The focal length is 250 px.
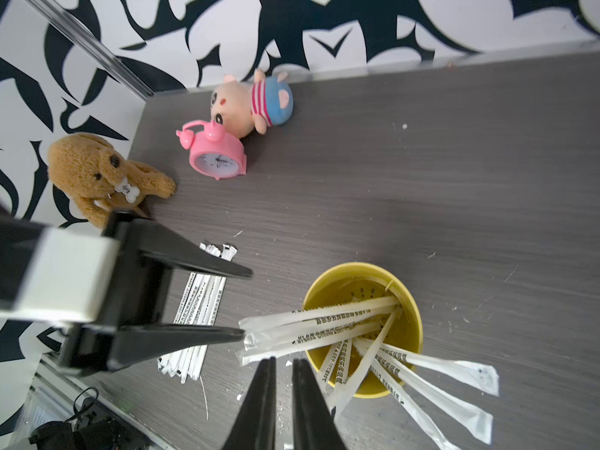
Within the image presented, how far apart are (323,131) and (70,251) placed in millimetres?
459

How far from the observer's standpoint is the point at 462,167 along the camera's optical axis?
39.9cm

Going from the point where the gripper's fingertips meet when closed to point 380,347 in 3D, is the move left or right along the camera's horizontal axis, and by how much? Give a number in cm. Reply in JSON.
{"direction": "right", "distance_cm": 8.3}

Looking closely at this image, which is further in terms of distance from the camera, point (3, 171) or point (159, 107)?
point (159, 107)

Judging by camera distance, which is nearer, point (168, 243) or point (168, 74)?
point (168, 243)

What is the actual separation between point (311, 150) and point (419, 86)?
215 millimetres

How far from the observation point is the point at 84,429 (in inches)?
17.24

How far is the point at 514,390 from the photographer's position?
12.41 inches

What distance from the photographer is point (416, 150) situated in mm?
429

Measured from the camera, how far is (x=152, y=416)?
469 mm

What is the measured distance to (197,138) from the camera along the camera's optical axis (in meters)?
0.454

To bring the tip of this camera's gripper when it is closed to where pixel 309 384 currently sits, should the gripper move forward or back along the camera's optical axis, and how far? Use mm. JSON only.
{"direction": "back", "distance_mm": 19}

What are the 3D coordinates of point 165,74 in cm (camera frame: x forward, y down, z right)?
(66.8, -38.1, -36.5)

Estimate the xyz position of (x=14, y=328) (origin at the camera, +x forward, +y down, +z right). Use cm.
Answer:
(55.7, 22.7, -67.3)

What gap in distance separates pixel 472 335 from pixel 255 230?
0.371m

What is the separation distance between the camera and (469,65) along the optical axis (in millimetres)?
438

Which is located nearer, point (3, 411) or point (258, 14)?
point (258, 14)

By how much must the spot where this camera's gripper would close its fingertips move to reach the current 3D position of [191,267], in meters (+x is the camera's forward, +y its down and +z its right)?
(0.087, -0.022, -0.076)

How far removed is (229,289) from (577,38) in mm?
662

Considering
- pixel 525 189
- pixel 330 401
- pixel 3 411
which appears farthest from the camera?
pixel 3 411

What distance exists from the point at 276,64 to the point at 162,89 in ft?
1.265

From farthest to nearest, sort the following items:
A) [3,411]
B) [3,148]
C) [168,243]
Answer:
[3,411] → [3,148] → [168,243]

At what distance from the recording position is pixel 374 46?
46.9 cm

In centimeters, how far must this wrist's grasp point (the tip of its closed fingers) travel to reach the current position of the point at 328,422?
3.4

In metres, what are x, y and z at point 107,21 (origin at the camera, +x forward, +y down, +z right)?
(0.552, -0.431, -0.436)

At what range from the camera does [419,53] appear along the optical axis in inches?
18.11

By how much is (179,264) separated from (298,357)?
28.6 cm
